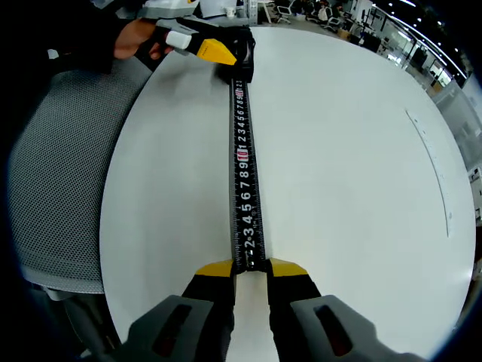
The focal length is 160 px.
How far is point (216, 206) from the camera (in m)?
0.15
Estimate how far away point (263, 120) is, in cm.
17.9
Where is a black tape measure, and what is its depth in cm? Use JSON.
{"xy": [246, 219], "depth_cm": 12.5}
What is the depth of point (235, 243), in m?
0.12
